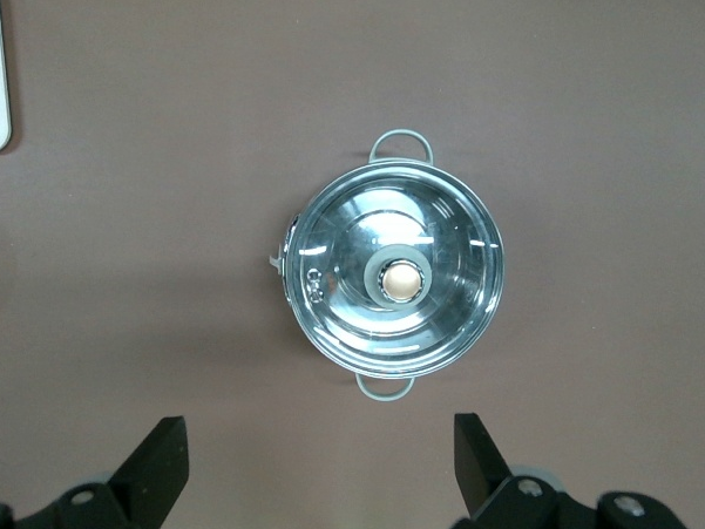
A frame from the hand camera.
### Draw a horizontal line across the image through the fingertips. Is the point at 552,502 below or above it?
Below.

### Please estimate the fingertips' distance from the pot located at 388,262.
299 millimeters.

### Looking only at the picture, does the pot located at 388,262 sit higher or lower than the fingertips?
Higher.

